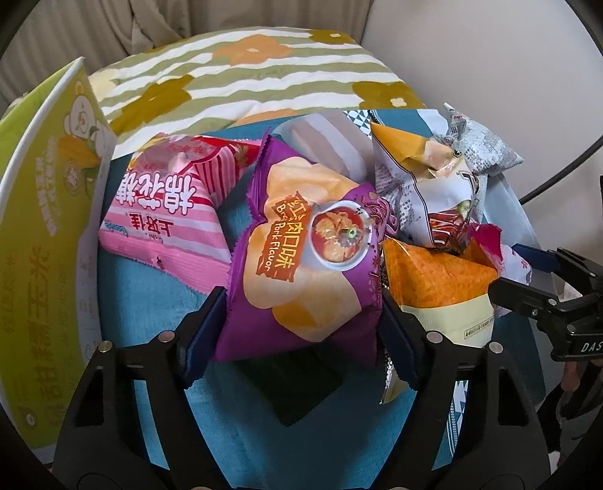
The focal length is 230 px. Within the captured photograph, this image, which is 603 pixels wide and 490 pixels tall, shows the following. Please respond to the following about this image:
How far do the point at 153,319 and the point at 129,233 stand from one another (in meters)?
0.069

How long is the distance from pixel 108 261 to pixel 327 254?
0.624 ft

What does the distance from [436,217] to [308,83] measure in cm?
67.0

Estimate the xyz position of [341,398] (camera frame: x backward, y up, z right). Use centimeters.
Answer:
(-13.8, -12.2, 3.0)

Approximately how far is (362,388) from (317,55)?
96.7 centimetres

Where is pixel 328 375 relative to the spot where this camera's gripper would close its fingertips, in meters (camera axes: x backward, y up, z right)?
(-0.007, -0.063, 0.019)

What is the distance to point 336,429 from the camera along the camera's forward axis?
0.127 metres

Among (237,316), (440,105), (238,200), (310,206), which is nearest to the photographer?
(237,316)

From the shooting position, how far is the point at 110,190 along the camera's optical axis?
0.181 m

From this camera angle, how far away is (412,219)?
5.33 inches

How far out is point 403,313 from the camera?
0.287ft

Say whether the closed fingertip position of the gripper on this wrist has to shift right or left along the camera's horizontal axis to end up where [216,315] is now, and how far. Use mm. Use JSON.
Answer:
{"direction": "left", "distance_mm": 36}

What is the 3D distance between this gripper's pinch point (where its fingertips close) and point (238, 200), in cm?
10.1

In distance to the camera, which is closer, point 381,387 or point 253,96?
point 381,387

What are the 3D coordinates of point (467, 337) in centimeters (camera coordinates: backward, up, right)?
(-10.6, -6.5, 10.4)

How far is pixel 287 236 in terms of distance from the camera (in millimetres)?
107

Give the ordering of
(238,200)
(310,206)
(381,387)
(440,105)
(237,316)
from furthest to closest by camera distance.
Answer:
1. (440,105)
2. (238,200)
3. (381,387)
4. (310,206)
5. (237,316)

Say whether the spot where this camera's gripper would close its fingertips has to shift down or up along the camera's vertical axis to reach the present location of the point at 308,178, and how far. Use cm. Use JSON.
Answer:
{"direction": "up", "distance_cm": 6.5}

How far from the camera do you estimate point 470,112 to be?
21.88 inches

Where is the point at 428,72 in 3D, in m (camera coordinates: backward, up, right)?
(-0.667, 0.650, 0.518)

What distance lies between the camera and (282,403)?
12.7 centimetres

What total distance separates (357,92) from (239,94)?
1.153 feet

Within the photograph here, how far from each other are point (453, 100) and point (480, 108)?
0.128 m

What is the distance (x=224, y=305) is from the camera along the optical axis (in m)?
0.098

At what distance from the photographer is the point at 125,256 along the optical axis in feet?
0.488

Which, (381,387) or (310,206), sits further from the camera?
(381,387)

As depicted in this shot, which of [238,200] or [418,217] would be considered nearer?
[418,217]
